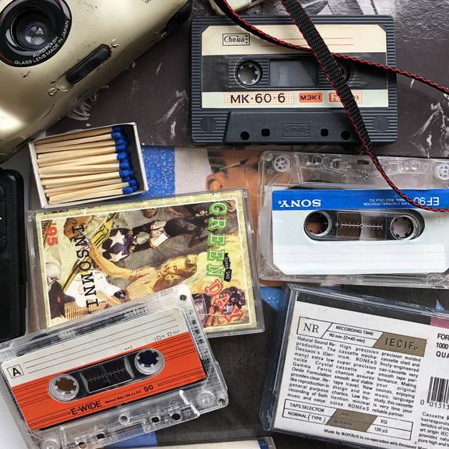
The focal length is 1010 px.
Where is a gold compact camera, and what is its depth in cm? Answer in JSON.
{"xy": [43, 22], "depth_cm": 46.6}
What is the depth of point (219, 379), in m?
0.485
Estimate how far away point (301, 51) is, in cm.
48.8
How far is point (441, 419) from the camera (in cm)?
48.1
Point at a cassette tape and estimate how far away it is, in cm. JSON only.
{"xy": [109, 374], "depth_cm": 48.2}
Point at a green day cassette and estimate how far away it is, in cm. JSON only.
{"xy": [147, 257], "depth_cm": 49.1}
